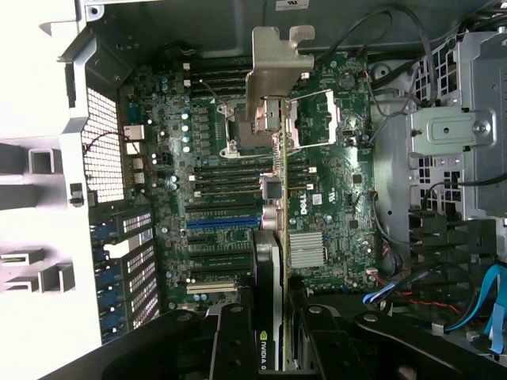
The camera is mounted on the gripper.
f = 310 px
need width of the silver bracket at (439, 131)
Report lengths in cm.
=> 5 cm
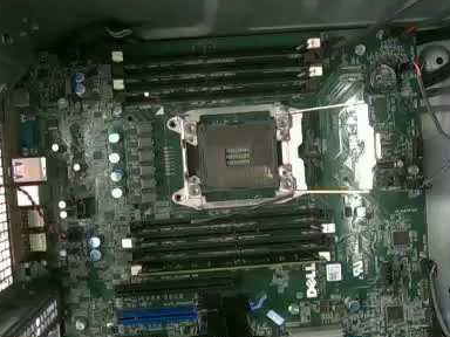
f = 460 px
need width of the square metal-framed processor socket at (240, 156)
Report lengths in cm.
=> 9 cm
